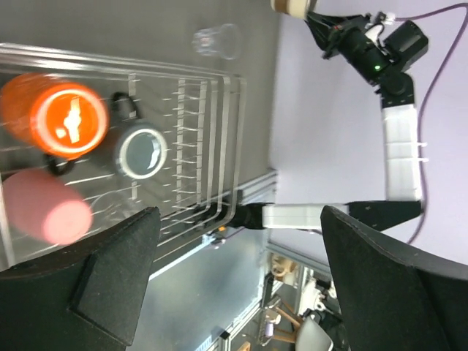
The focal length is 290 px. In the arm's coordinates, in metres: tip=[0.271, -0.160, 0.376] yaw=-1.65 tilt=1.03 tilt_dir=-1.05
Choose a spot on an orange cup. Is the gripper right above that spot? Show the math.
Orange cup: pixel (55, 115)
Going straight down, the gripper lands at: (43, 143)
Error right in the image ≈ 0.018 m
Error up in the image ≈ 0.028 m
Image right, in the arm's axes = (cos(yaw), sin(yaw)) = (cos(-1.65), sin(-1.65)) = (-0.079, -0.997)
Image up, in the arm's axes = (-sin(yaw), cos(yaw)) = (0.997, -0.079)
Move = error right × image right + error up × image up = 0.018 × (-0.079, -0.997) + 0.028 × (0.997, -0.079) = (0.026, -0.020) m
Target = tip + move = (0.271, -0.160) + (0.026, -0.020) = (0.297, -0.180) m
Distance to move = √(0.026² + (-0.020)²) = 0.033 m
Lined up (within 0.02 m)? 0.033 ≥ 0.02, so no
